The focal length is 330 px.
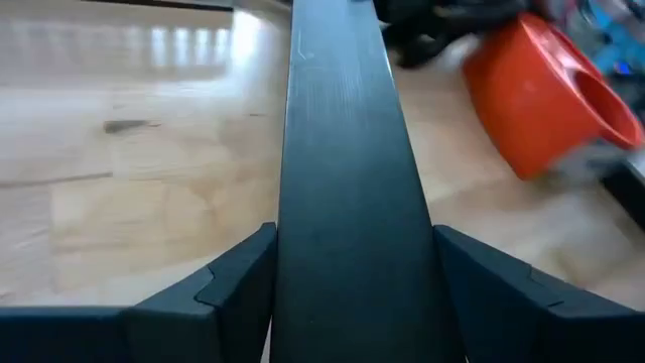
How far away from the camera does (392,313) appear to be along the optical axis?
8.5 centimetres

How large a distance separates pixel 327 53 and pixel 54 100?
0.13m

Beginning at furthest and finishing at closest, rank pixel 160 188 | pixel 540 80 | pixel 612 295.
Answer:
pixel 540 80, pixel 612 295, pixel 160 188

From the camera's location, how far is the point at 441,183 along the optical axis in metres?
0.23

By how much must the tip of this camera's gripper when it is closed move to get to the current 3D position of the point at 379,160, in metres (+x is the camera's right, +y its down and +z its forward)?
(0.010, -0.028, 0.010)

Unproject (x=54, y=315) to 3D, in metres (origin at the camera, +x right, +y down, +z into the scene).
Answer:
(-0.030, 0.014, 0.035)

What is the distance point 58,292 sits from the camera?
0.380ft

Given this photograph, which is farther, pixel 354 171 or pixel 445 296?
pixel 354 171

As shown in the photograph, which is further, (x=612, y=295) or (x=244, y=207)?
(x=612, y=295)

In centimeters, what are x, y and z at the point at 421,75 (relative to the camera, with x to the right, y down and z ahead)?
(9.2, -10.3, 30.8)

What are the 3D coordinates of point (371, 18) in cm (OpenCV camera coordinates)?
(2.7, -9.6, 18.8)

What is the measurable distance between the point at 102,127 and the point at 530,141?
0.945 feet

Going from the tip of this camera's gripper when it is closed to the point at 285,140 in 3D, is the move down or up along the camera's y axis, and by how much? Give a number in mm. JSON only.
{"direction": "up", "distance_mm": 35}

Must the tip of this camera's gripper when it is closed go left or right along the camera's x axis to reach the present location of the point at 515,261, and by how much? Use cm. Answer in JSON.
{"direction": "right", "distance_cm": 3.5}

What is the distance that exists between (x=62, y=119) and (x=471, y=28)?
0.32 metres

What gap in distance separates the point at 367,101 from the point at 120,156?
0.12m

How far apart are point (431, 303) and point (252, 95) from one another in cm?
16.6

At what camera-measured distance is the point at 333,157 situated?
0.12m

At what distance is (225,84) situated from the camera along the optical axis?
0.20 m

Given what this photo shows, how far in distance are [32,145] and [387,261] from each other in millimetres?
157

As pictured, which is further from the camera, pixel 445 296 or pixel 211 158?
pixel 211 158

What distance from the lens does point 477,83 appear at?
0.32m

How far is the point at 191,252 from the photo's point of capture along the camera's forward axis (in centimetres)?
14.1

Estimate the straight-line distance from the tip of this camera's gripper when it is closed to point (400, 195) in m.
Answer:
0.02

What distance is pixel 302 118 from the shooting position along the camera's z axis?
5.11 inches

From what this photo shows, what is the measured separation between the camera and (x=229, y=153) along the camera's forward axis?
17.6cm

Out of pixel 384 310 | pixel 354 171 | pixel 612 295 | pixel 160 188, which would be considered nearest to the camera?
pixel 384 310
